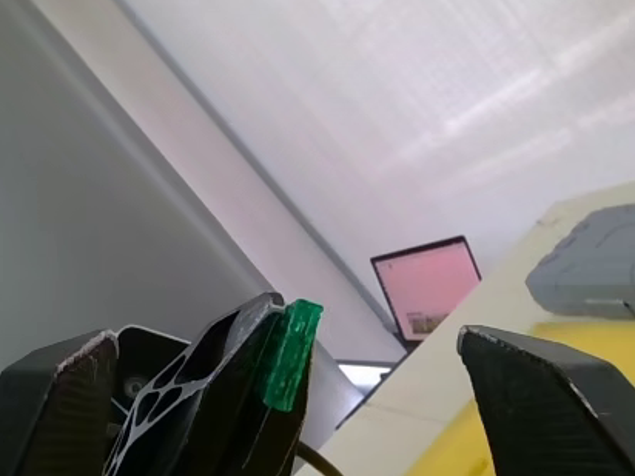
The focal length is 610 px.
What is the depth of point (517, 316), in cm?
64.6
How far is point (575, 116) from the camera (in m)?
0.88
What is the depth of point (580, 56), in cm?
81.2
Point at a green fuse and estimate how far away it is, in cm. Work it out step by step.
Position in the image: (290, 353)
Opposite edges: (272, 409), (307, 301)
Apparent size = sqrt((307 - 272)^2 + (409 - 301)^2) = 114 px
Real size ≈ 2.0 cm
Depth = focal length * real size / apparent size = 610 * 2.0 / 114 = 10.7 cm
